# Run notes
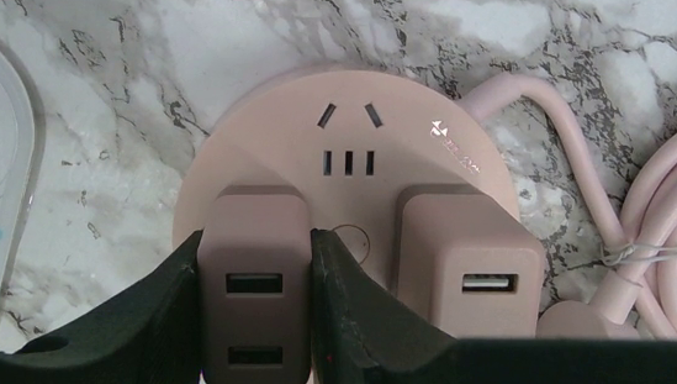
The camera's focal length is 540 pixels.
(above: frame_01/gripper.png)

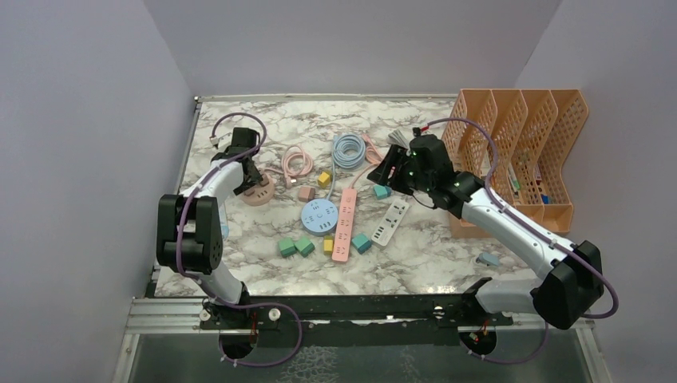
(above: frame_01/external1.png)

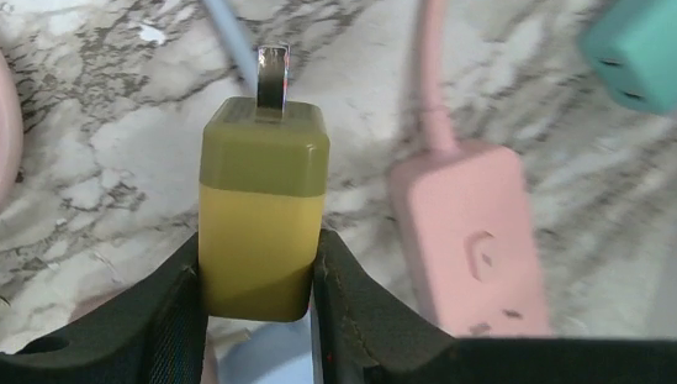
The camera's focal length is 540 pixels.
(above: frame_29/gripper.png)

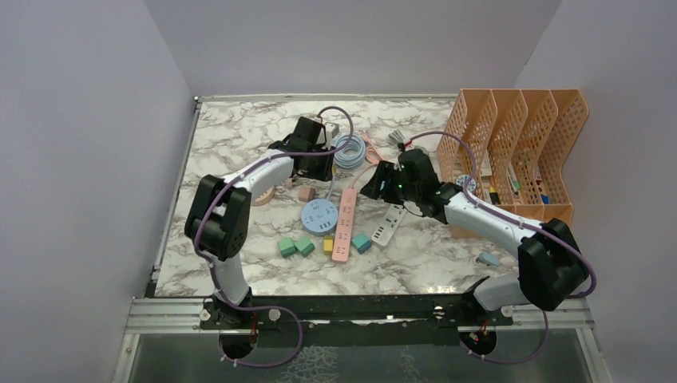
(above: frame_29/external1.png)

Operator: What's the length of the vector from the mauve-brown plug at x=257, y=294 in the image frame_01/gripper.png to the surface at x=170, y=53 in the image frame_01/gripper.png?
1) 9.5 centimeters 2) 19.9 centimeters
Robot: 1)
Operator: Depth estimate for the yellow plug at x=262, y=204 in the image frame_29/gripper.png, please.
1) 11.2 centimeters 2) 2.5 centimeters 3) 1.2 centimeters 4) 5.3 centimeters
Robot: 1)
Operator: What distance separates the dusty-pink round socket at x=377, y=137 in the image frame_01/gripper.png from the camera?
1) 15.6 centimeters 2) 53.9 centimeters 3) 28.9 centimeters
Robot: 1)
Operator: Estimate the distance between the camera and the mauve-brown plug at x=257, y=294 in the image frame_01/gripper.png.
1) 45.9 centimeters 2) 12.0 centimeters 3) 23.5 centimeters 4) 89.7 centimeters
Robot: 2)
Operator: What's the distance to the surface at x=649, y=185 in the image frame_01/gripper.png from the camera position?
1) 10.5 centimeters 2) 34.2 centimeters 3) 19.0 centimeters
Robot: 3)
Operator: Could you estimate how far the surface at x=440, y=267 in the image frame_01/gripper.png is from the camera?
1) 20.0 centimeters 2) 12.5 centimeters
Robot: 2)
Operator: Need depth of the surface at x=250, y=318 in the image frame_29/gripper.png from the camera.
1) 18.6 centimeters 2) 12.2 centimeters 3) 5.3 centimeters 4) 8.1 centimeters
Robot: 2)
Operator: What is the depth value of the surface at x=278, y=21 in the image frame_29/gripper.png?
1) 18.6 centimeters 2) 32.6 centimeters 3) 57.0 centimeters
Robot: 1)
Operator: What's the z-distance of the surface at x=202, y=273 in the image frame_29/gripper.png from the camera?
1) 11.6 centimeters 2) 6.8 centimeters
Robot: 1)
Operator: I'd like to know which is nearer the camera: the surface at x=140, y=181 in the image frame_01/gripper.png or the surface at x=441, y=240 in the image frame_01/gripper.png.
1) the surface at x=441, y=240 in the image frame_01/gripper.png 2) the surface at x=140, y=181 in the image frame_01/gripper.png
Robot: 1)
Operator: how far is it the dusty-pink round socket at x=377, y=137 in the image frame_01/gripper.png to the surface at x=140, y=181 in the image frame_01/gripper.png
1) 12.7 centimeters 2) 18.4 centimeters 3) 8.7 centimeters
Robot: 3)
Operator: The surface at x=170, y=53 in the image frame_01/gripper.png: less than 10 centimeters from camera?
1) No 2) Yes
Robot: 1)
